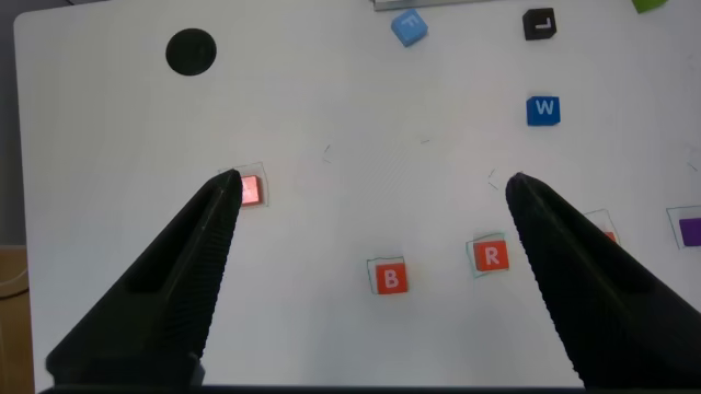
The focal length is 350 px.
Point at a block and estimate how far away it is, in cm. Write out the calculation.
Position in the image: (410, 27)
Edges: (398, 36), (421, 19)
Size in pixels = √((421 - 398)² + (36 - 19)²) = 29 px
Physical size ≈ 3.2 cm
Distance = focal length × physical size / size in pixels = 350 × 3.2 / 29 = 38.6 cm
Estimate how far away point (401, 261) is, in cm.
38.0
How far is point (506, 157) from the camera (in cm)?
39.5
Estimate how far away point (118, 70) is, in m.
0.404
